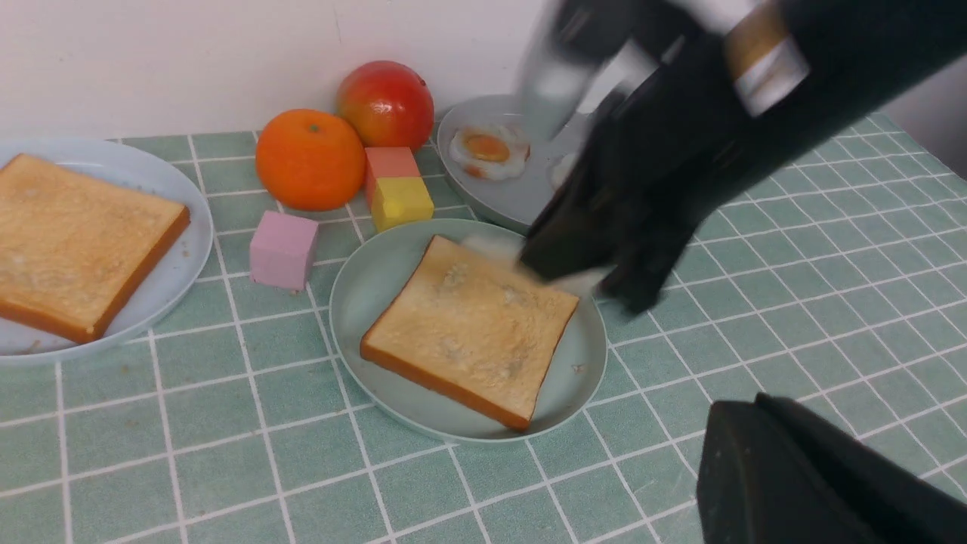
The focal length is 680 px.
How wide does the hand have to open to take the red fruit seen at (385, 104)? Roughly is fine. Say it as you would aloud.
Answer:
Seventy-six millimetres.
Tell me the distance from the viewpoint to the red fruit seen at (385, 104). Roughly is fine. Say it as you would aloud.
Answer:
Five hundred fifteen millimetres.
What is the true 3D distance from the red fruit seen at (385, 104) to the pink-and-yellow block seen at (396, 188)? Roughly is fine. Say it as you would aloud.
Answer:
Seventy-one millimetres.
